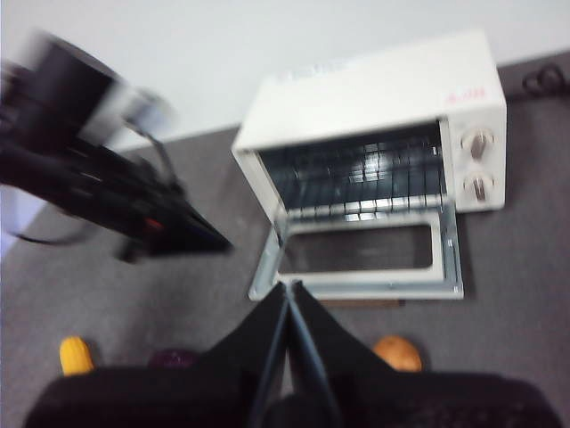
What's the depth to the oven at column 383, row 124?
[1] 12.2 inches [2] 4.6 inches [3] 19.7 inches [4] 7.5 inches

3

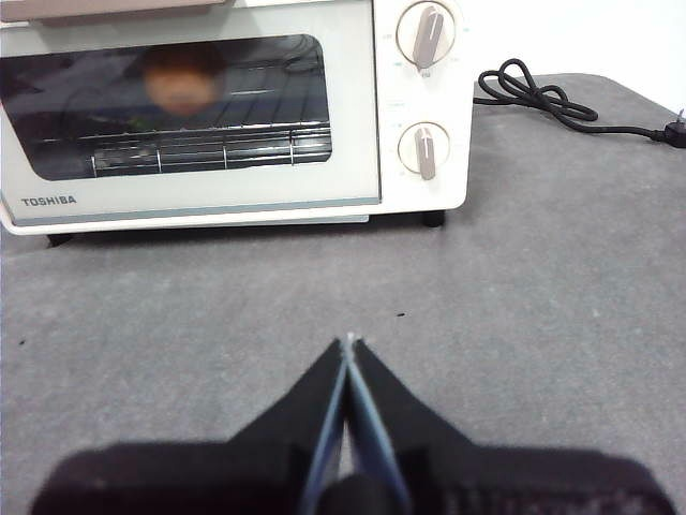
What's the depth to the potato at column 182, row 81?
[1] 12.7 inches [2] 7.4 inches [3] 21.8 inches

1

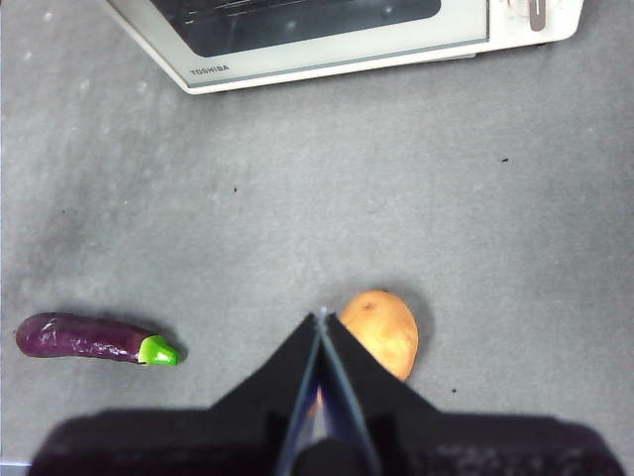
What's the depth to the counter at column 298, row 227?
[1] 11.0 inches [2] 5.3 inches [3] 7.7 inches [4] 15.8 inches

4

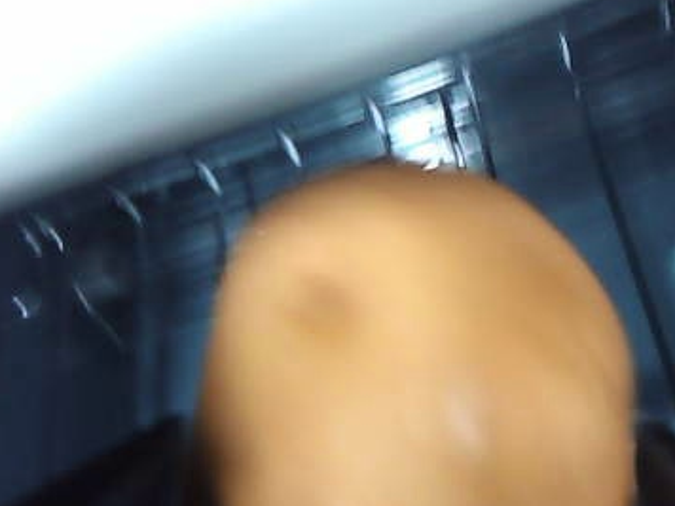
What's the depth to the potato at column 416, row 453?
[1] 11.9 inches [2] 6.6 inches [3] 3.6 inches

3

